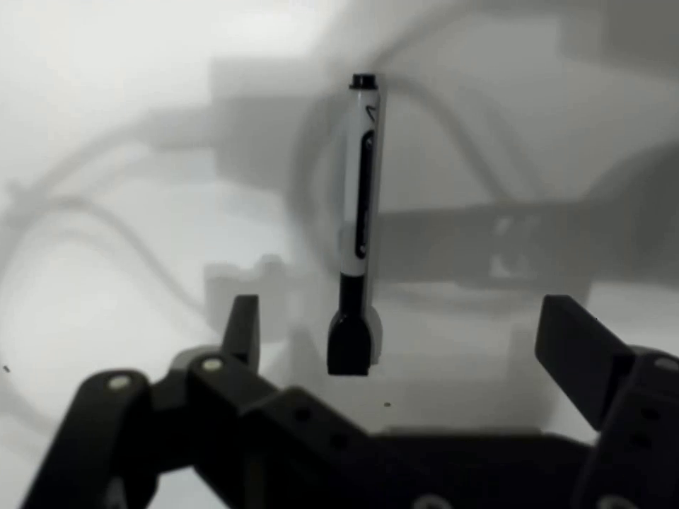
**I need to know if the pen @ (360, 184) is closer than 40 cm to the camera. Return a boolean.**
true

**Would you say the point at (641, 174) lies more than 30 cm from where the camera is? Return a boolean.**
false

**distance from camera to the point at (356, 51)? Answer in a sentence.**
The camera is separated from the point at (356, 51) by 18.5 cm.

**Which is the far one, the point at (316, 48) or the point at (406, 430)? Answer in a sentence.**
Of the point at (316, 48) and the point at (406, 430), the one sitting further away is the point at (406, 430).

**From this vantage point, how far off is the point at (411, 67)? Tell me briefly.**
The point at (411, 67) is at a depth of 18.8 cm.

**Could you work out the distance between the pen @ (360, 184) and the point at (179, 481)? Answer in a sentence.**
The estimated distance from the point at (179, 481) to the pen @ (360, 184) is 16.5 cm.

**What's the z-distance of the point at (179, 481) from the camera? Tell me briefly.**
The point at (179, 481) sits 24.2 cm from the camera.

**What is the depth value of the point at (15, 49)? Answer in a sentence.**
Relative to the camera, the point at (15, 49) sits at a depth of 17.4 cm.

